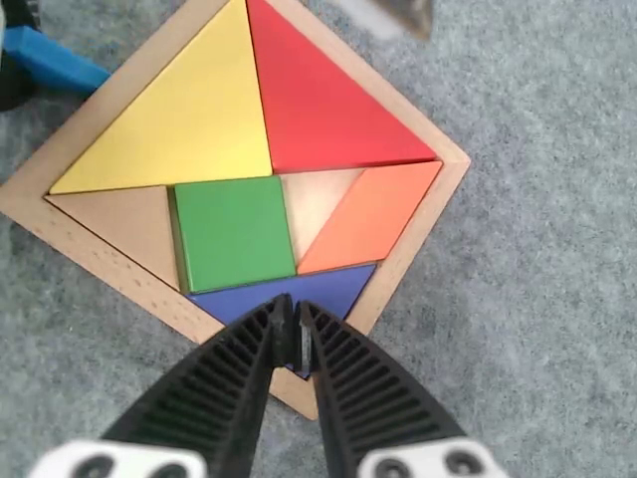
How far off is the square wooden tray at x=101, y=254 from whoever took this picture? A rough figure will do. Say it as you would aloud. Answer: Fourteen centimetres.
how far is it the surface at x=244, y=154 to the surface at x=166, y=74
A rough figure will do. Say it as you would aloud. Answer: Four centimetres.
Using depth, how far is the green square at x=234, y=232 from the surface at x=152, y=84? A rough figure will do. Say it as you would aloud. Answer: Six centimetres.
Compare the depth of the surface at x=501, y=119 and the dark blue triangle at x=328, y=289; which is closer to the camera? Answer: The dark blue triangle at x=328, y=289.
What is the distance between the camera and the green square at x=234, y=232? A rough figure will do. Say it as you would aloud. Answer: Fifteen centimetres.
